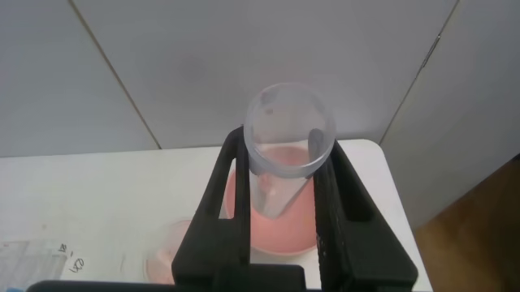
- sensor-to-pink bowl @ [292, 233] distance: 36.3 centimeters.
